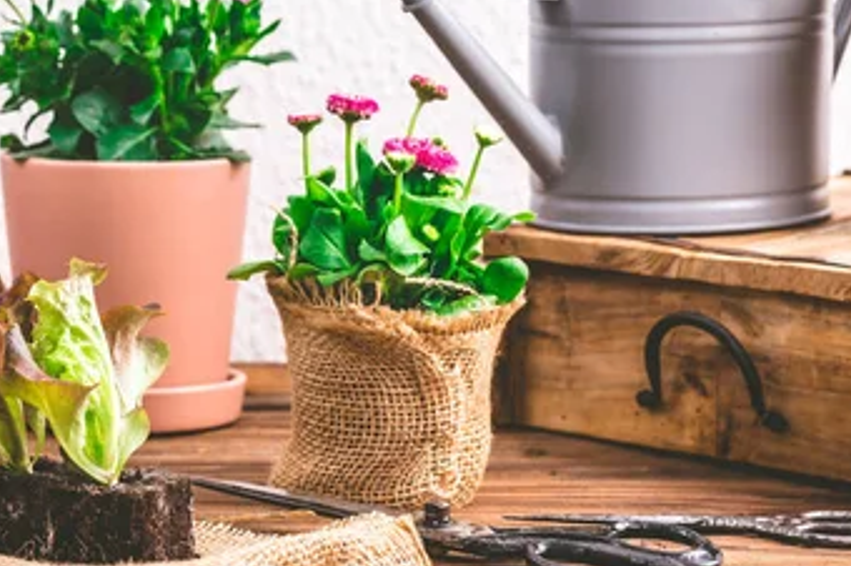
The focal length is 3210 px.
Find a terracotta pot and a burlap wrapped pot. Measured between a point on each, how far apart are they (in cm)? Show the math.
Terracotta pot: at (146, 261), depth ≈ 170.1 cm
Burlap wrapped pot: at (386, 399), depth ≈ 156.4 cm
Difference across the image ≈ 13.8 cm
Depth difference = 170.1 - 156.4 = 13.7 cm
Straight-line distance = √(difference across the image² + depth difference²) = √(13.8² + 13.7²) = 19.4 cm
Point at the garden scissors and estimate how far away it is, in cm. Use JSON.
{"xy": [534, 547], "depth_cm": 147.1}
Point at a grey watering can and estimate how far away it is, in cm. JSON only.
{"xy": [634, 48], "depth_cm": 169.0}
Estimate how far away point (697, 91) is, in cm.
169.6
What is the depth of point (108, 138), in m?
1.692
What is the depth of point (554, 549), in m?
1.483
